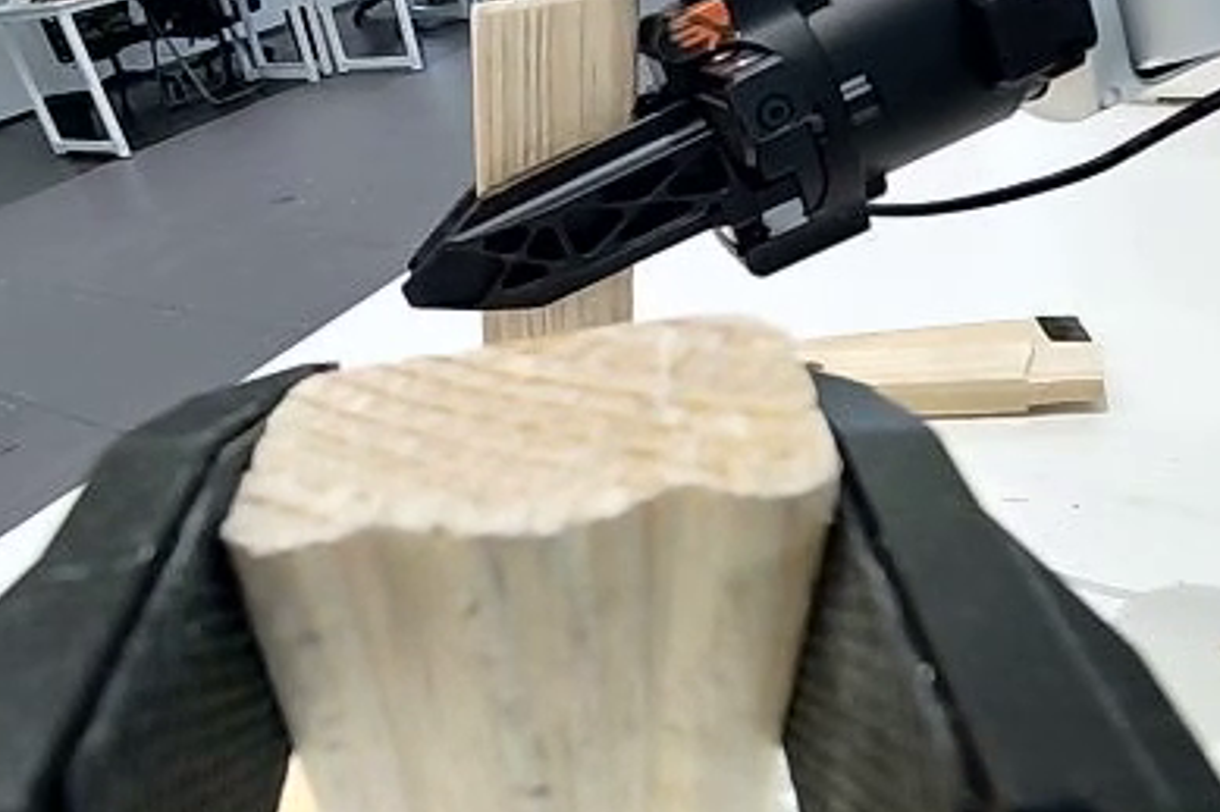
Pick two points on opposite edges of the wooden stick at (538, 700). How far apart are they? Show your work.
Actual size ~ 4.0 cm
Opposite edges: (280, 700), (785, 700)
Apparent size = 785 - 280 = 505 px
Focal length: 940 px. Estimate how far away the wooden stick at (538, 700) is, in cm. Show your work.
Depth = focal length * actual size / apparent size = 940 * 4.0 / 505 = 7.4 cm
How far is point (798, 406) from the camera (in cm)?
7.6
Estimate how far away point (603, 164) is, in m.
0.216
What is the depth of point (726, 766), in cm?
7.9
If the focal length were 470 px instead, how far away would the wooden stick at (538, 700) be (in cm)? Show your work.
Depth = focal length * actual size / apparent size = 470 * 4.0 / 505 = 3.7 cm
